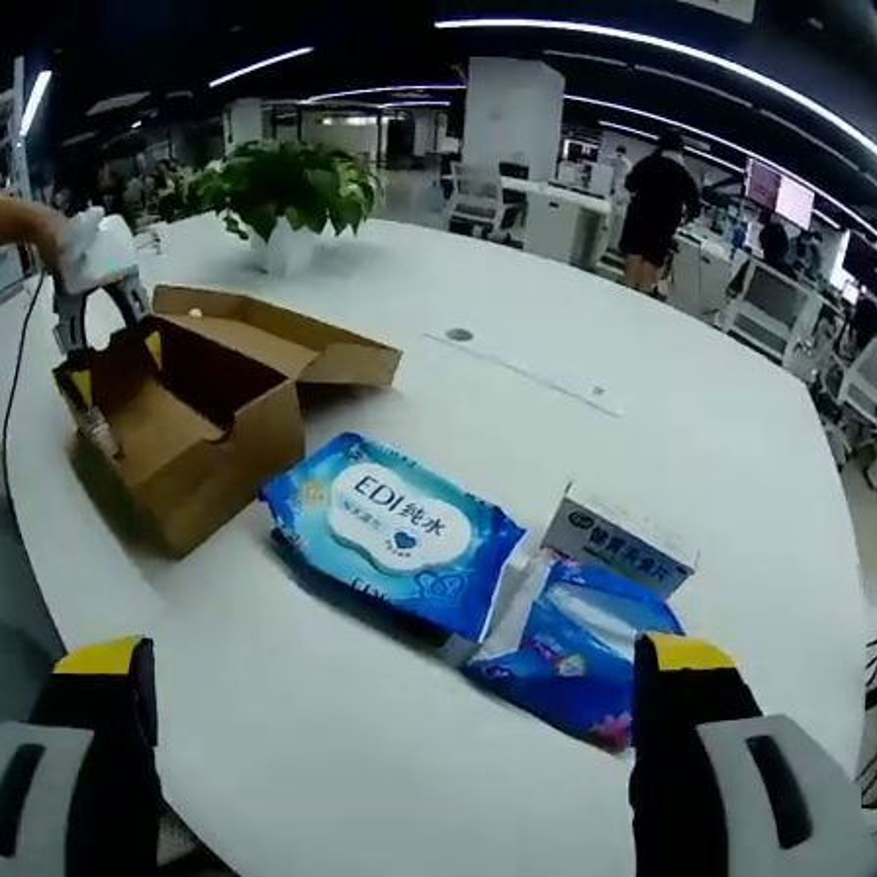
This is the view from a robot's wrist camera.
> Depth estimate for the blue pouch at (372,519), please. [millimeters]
Close to 289 millimeters.
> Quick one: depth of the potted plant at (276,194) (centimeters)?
Around 62.6 centimeters.
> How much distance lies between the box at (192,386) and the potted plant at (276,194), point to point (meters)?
I'd say 0.443 meters.
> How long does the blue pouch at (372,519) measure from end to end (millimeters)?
It comes to about 173 millimeters.
